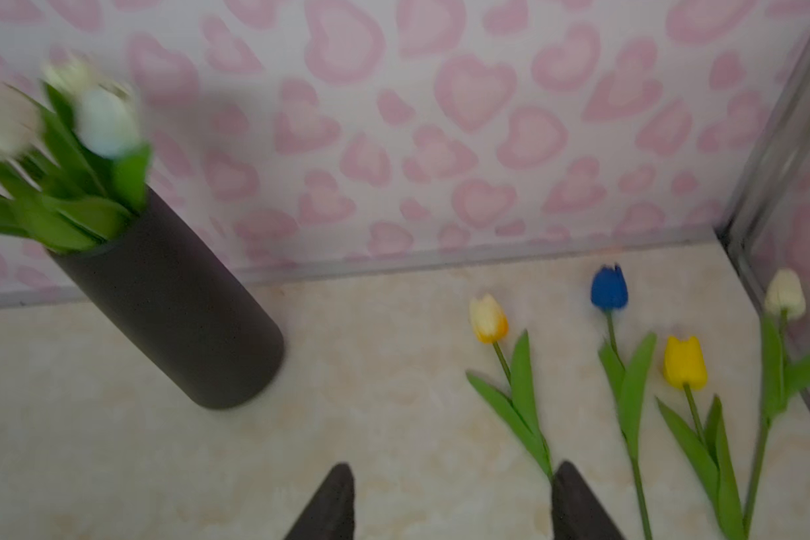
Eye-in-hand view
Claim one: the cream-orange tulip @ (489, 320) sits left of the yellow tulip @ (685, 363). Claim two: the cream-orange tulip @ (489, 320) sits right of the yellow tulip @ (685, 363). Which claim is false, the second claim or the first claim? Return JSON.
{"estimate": "the second claim"}
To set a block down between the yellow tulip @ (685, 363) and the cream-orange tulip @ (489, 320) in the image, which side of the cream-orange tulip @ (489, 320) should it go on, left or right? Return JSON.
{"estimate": "right"}
